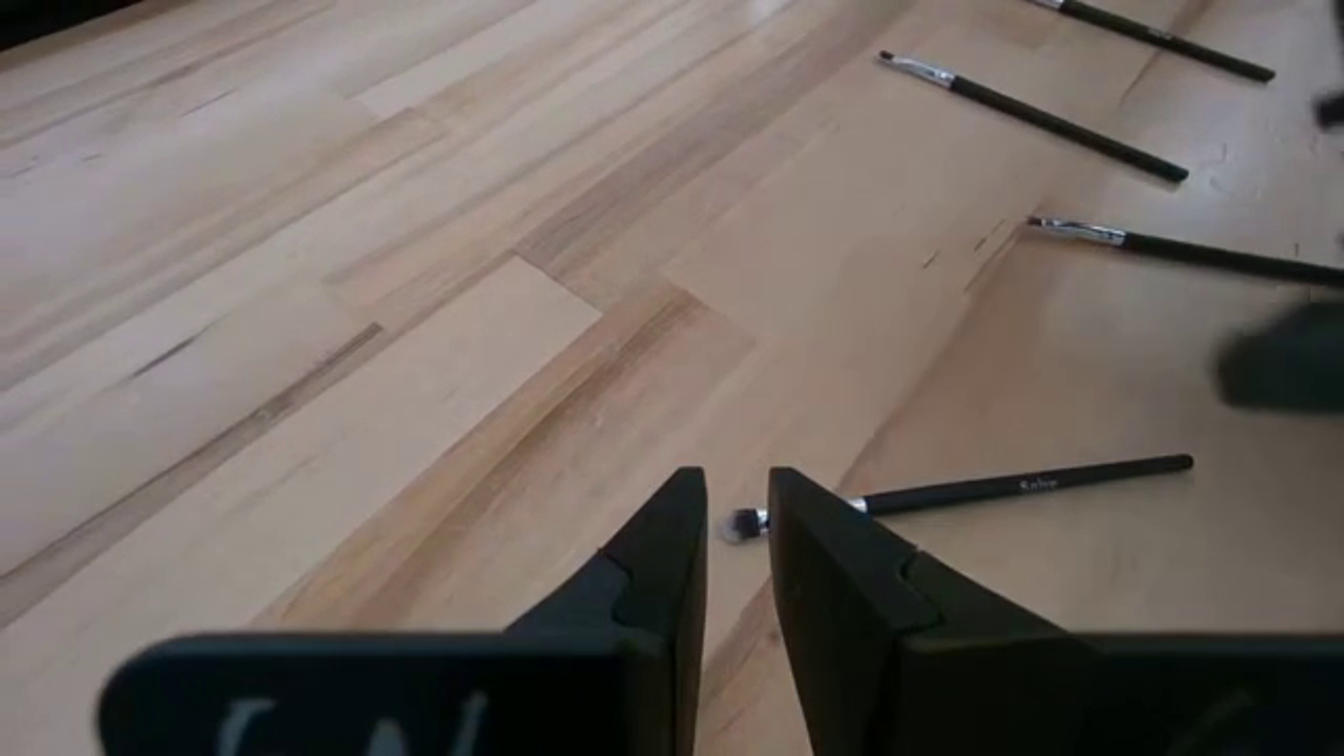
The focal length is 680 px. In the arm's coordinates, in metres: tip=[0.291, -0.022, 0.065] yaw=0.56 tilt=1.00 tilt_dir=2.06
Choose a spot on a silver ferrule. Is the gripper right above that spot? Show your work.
Silver ferrule: pixel (1065, 229)
Spot straight below the gripper: (689, 638)
Gap right in the picture ≈ 0.145 m
Gap up in the picture ≈ 0.152 m
Picture right, in the arm's axes = (cos(yaw), sin(yaw)) = (cos(0.56), sin(0.56)) = (0.847, 0.531)
Picture up, in the arm's axes = (-sin(yaw), cos(yaw)) = (-0.531, 0.847)
Move = gap right * picture right + gap up * picture up = 0.145 * (0.847, 0.531) + 0.152 * (-0.531, 0.847) = (0.042, 0.206) m
Goal = tip + move = (0.291, -0.022) + (0.042, 0.206) = (0.333, 0.184) m
Distance to move = sqrt(0.042^2 + 0.206^2) = 0.210 m
Lined up (within 0.02 m)? 0.210 >= 0.02, so no
